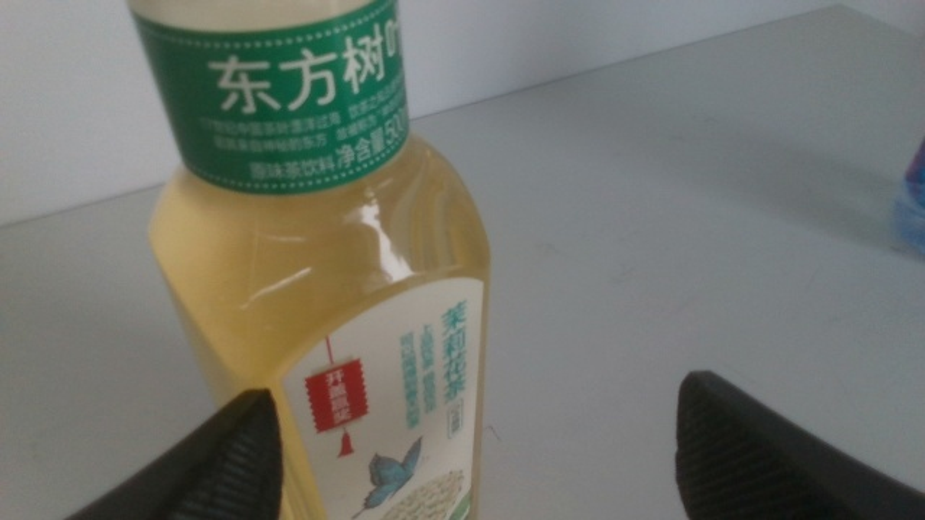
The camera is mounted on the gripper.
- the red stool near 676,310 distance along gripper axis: Not visible.
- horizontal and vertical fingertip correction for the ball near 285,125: Can't see any ball.
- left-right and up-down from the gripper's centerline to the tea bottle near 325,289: Left: 0.03 meters; up: 0.02 meters.
